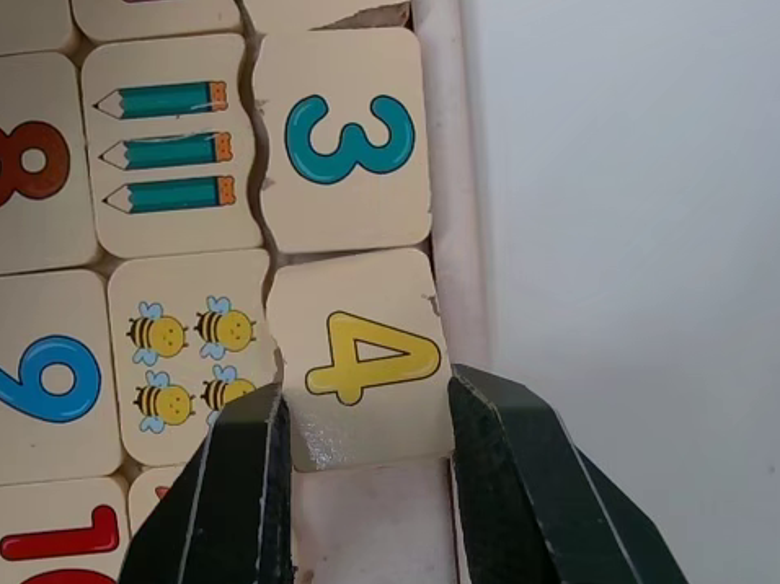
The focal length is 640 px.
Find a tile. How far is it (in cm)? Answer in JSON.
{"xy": [167, 121], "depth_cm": 10.4}
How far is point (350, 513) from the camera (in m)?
0.11
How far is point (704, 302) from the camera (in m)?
0.11
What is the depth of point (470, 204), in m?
0.11
